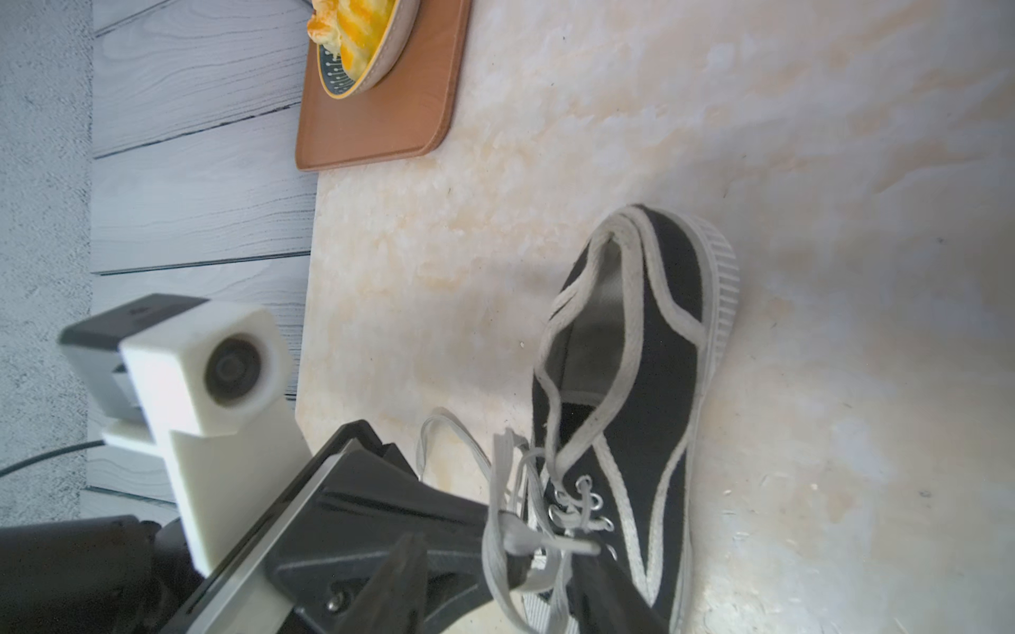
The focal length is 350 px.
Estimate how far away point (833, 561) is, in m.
0.148
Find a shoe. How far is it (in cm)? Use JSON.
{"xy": [643, 311], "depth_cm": 13.3}
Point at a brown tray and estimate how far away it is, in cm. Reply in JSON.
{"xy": [389, 124], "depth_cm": 37.9}
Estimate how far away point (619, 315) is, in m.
0.142
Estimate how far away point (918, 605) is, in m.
0.133
